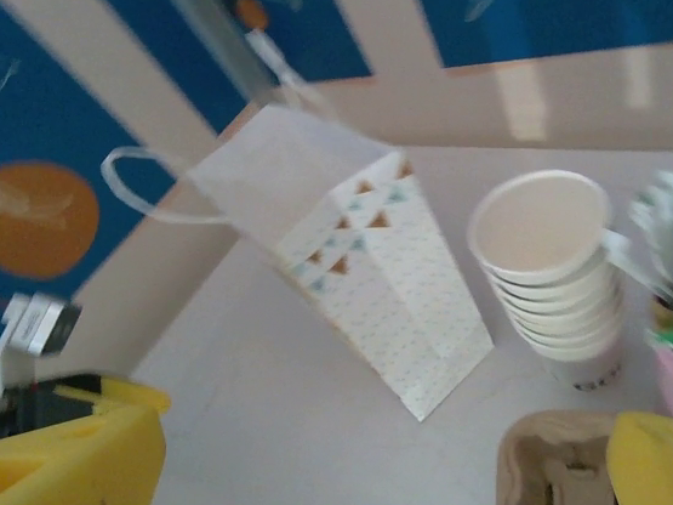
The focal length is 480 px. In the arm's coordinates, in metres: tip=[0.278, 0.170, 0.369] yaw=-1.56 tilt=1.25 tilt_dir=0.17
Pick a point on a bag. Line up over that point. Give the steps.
Bag: pixel (330, 199)
Going straight down, the gripper lands: below the image
Gap right in the image ≈ -0.083 m
Gap up in the image ≈ 0.211 m
Image right, in the arm's axes = (cos(yaw), sin(yaw)) = (cos(-1.56), sin(-1.56)) = (0.011, -1.000)
Image up, in the arm's axes = (-sin(yaw), cos(yaw)) = (1.000, 0.011)
Move = gap right × image right + gap up × image up = -0.083 × (0.011, -1.000) + 0.211 × (1.000, 0.011) = (0.210, 0.085) m
New position = tip + move = (0.278, 0.170) + (0.210, 0.085) = (0.488, 0.255) m
Length of the move = √(0.210² + 0.085²) = 0.227 m
Lined up before moving (within 0.02 m)? 0.227 ≥ 0.02, so no
